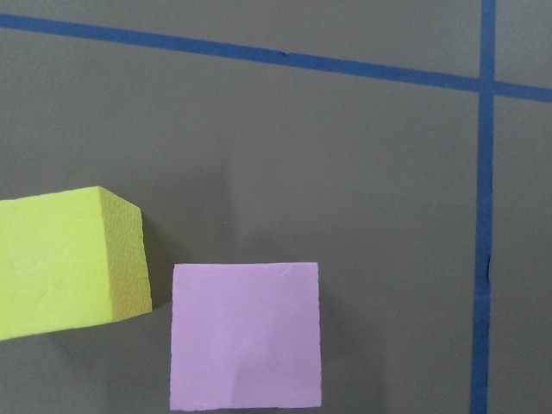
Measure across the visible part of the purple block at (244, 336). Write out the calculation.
Actual span ≈ 6.2 cm
Edges: (172, 337), (319, 336)
Span in pixels = √((319 − 172)² + (337 − 336)²) = 147 px
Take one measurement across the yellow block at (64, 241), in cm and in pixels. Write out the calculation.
Actual span ≈ 5.9 cm
Edges: (57, 193), (78, 327)
Span in pixels = √((78 − 57)² + (327 − 193)²) = 136 px
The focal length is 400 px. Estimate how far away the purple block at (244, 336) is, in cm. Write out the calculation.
Distance = focal length × actual span ÷ span in pixels = 400 × 6.2 ÷ 147 = 16.9 cm
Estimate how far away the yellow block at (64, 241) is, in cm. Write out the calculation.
Distance = focal length × actual span ÷ span in pixels = 400 × 5.9 ÷ 136 = 17.4 cm
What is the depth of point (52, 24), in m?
0.26
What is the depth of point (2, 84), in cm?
24.7
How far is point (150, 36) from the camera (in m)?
0.26
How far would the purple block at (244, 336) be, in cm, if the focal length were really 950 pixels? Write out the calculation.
Distance = focal length × actual span ÷ span in pixels = 950 × 6.2 ÷ 147 = 40.1 cm
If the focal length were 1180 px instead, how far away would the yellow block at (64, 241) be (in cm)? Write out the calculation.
Distance = focal length × actual span ÷ span in pixels = 1180 × 5.9 ÷ 136 = 51.2 cm
